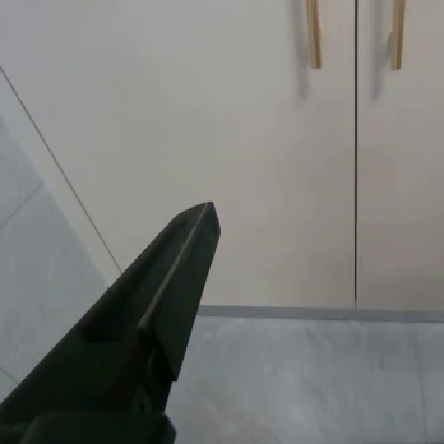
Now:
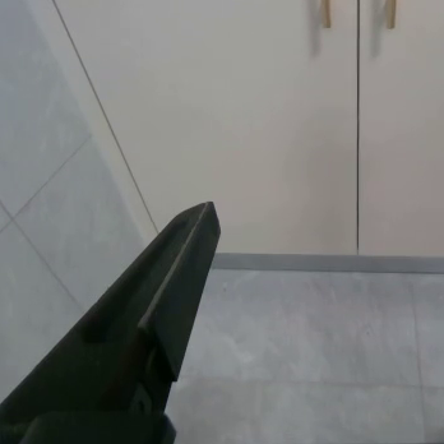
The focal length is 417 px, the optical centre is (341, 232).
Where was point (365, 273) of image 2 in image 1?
[364, 321]
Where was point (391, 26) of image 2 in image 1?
[395, 66]
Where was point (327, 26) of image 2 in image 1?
[317, 67]
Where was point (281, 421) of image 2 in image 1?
out of view
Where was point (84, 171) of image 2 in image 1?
[31, 229]
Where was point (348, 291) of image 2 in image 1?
[346, 343]
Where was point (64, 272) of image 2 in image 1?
[2, 355]
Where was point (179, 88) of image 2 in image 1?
[141, 133]
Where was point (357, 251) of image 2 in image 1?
[355, 305]
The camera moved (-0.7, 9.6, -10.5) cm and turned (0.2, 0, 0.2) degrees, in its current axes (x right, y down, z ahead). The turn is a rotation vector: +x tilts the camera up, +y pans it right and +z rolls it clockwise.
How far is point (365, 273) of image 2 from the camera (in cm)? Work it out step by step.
In image 1: (364, 321)
Lens distortion: small
With the camera's turn undone = (364, 321) rotated by (-0.2, 0, -0.2) degrees = (364, 322)
Parallax in y = 322 − 273 = 49 px
Pixels from centre = 322 − 232 = 90 px
Depth = (focal length × move down − pixels from centre × move ahead) / parallax = (417 × 9.6 − 90 × (-10.5)) / 49 = (4003.2 − (-945)) / 49 = 4948.2 / 49 = 101.0 cm
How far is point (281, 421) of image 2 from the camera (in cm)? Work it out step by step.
In image 1: out of view, so can't triangulate
Depth ≈ 76.9 cm
